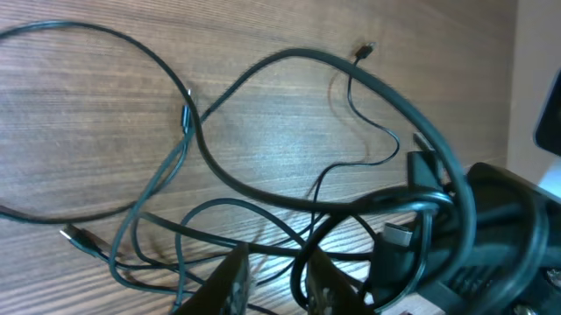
Measured along the approach axis, the fingertips are short of the small plug at (x=79, y=239) by 0.078 m.
With respect to the gripper tips, the lateral displacement of the small plug at (x=79, y=239) is 0.138 m to the left.
